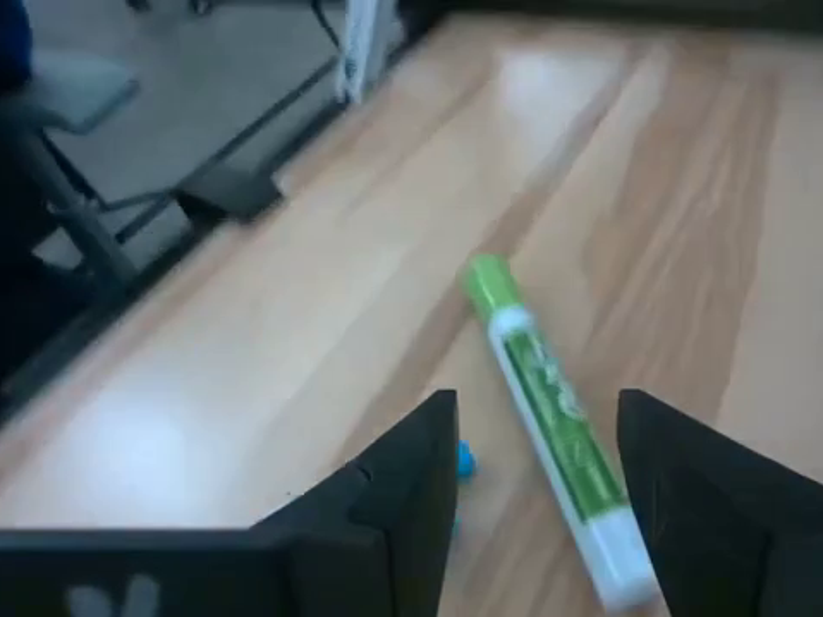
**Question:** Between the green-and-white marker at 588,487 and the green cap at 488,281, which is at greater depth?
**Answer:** green cap

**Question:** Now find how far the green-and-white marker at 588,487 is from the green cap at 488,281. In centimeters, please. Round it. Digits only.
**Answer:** 8

